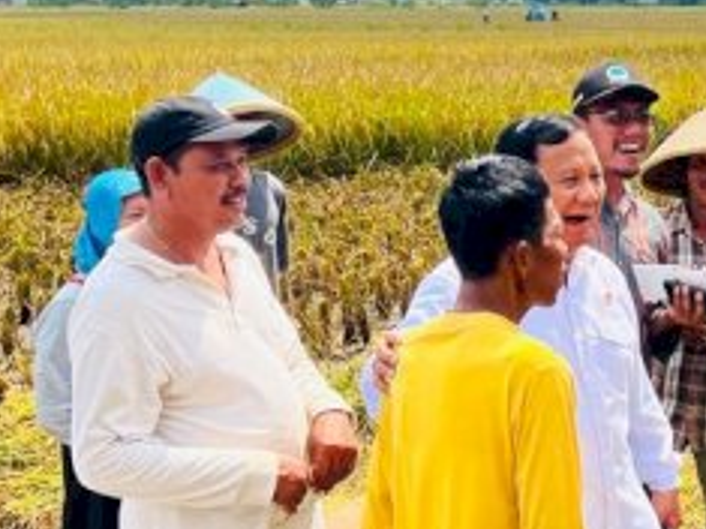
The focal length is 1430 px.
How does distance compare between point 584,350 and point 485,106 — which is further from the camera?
point 485,106

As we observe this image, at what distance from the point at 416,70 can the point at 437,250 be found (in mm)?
13057

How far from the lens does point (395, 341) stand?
2.69m

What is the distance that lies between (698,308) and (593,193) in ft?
2.17

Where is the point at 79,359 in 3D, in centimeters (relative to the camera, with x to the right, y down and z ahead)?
(-51, 18, 281)

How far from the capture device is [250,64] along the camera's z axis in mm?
25874

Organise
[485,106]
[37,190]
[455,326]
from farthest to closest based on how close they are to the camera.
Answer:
[485,106], [37,190], [455,326]

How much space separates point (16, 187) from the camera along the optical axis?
13479 mm

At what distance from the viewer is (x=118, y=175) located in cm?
370

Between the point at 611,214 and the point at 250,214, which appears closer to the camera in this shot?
the point at 611,214

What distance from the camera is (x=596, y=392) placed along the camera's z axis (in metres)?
2.74

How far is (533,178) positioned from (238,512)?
41.2 inches

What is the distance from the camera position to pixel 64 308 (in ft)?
12.1

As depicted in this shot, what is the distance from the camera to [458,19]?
73940 mm

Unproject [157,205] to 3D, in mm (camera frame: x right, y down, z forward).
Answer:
(-367, -109, 2830)

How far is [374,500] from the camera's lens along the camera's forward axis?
2408 millimetres

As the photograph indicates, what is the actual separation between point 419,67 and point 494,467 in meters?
21.7

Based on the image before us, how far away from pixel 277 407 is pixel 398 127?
39.8 feet

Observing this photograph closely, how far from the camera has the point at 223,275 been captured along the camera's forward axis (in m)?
3.03

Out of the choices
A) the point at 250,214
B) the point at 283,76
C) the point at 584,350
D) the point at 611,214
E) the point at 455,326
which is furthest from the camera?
the point at 283,76

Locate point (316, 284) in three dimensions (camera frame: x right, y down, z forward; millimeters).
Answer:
(-211, 121, 8832)

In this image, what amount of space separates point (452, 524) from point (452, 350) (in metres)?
0.27

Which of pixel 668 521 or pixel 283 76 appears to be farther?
pixel 283 76
